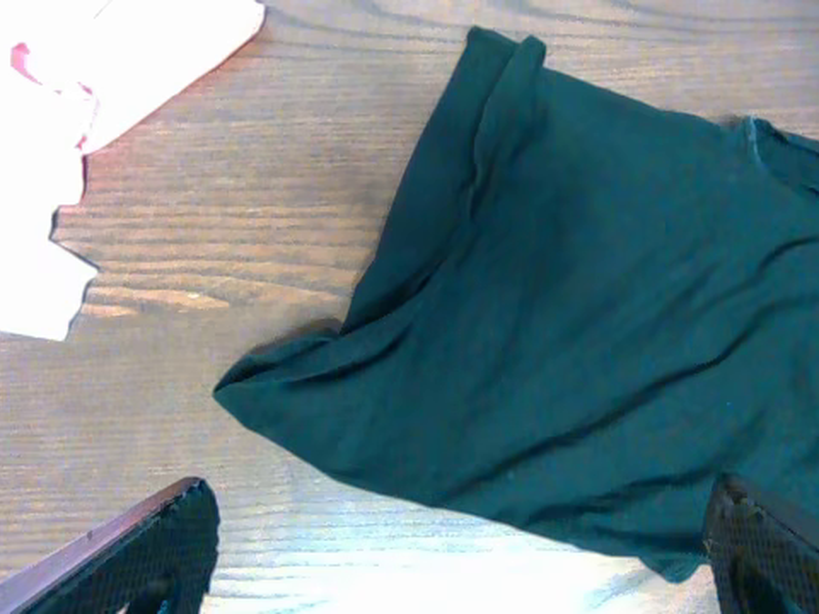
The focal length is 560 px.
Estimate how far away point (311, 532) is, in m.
0.334
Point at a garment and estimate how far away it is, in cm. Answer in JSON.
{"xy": [669, 290], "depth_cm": 38.1}
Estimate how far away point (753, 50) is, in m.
0.438
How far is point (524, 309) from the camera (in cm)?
37.3
